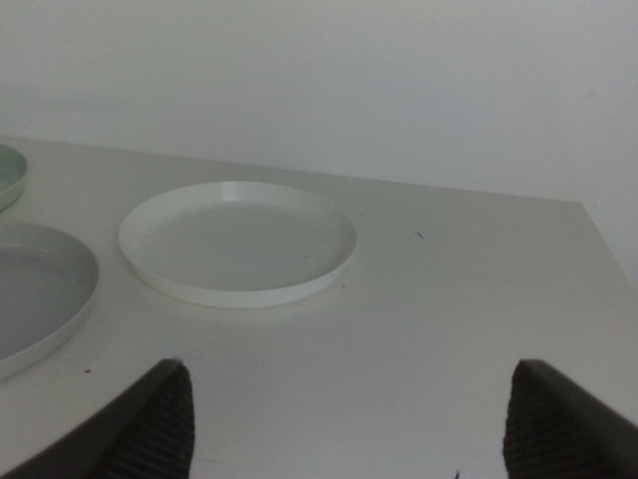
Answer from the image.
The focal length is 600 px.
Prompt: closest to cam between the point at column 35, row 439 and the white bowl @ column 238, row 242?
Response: point at column 35, row 439

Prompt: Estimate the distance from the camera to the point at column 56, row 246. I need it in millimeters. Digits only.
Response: 462

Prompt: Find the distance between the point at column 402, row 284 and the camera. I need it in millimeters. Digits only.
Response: 468

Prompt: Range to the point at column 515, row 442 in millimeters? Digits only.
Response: 114

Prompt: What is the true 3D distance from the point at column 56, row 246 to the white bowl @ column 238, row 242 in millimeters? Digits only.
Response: 138

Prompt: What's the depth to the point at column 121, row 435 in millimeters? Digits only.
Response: 85

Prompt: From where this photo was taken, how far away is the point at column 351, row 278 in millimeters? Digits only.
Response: 470

